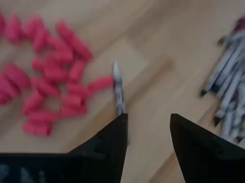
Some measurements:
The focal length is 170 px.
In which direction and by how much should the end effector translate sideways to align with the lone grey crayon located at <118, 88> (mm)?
28 mm left.

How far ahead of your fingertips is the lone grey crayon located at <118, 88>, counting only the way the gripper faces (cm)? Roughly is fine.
7 cm.

